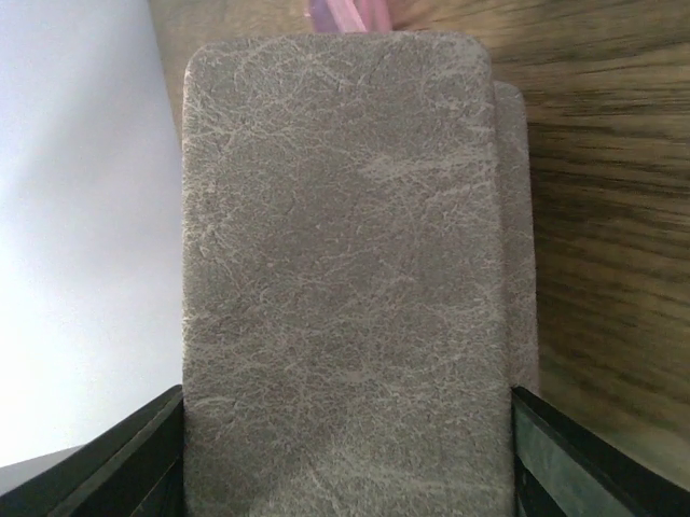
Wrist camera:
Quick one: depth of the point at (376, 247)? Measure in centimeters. 8.2
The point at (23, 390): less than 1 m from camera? yep
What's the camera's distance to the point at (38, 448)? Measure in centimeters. 68.9
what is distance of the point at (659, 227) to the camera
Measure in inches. 4.0
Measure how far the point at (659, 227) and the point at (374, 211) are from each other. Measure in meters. 0.074
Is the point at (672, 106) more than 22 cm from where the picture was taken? nope
